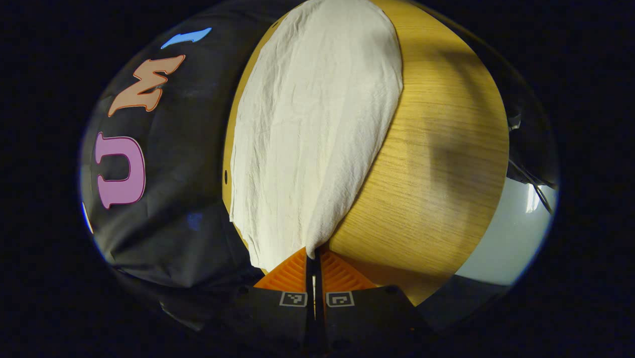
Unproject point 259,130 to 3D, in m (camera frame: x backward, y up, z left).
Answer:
(-0.219, 0.082, 0.087)

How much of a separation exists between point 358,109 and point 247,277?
2.548ft

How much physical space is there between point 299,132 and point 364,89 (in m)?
0.083

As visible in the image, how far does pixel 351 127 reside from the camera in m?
0.102

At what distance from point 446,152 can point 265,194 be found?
20.7 centimetres

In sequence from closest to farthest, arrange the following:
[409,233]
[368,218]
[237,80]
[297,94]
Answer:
1. [409,233]
2. [368,218]
3. [297,94]
4. [237,80]

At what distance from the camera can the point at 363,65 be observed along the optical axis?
0.089 m

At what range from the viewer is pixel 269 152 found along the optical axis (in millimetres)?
200

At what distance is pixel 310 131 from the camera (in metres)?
0.144

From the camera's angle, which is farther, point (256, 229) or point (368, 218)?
point (256, 229)

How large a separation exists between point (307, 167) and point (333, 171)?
0.038 meters

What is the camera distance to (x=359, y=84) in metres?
0.095

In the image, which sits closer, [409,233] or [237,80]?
[409,233]

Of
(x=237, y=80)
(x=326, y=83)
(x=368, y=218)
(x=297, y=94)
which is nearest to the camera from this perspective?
(x=368, y=218)

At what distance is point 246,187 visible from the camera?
24.3 centimetres

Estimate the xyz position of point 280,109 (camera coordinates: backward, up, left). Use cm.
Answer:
(-18.2, 9.9, 4.6)

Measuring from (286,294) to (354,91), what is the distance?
0.495 ft

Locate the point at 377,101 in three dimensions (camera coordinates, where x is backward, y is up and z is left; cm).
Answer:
(-8.8, 5.7, -3.9)

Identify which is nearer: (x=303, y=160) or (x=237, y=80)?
(x=303, y=160)

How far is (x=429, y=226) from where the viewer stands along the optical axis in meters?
0.073

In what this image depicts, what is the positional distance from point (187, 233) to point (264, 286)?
58.8 centimetres

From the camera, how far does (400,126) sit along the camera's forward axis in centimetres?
8.5

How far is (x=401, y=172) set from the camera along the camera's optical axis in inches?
3.42
